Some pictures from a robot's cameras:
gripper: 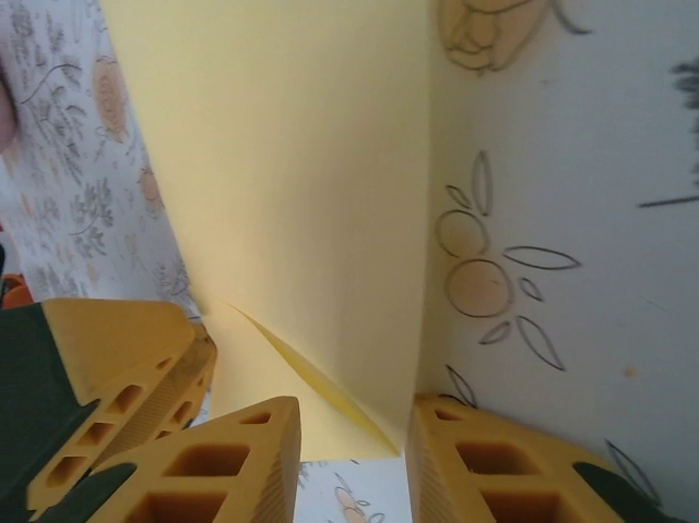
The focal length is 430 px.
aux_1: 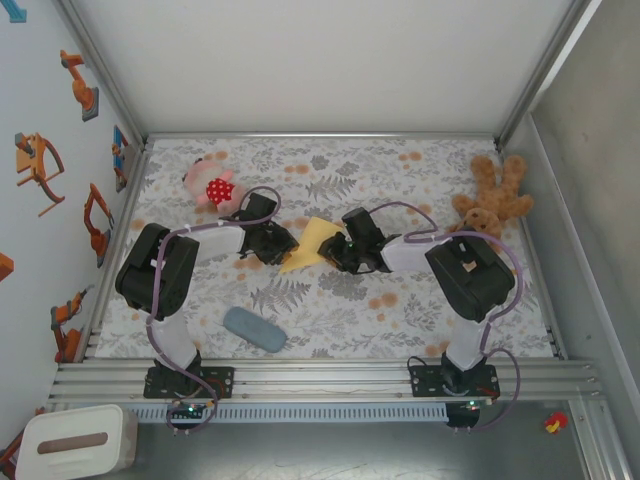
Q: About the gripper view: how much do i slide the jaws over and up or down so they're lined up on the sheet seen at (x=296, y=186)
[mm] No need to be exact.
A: left: 13, then up: 44
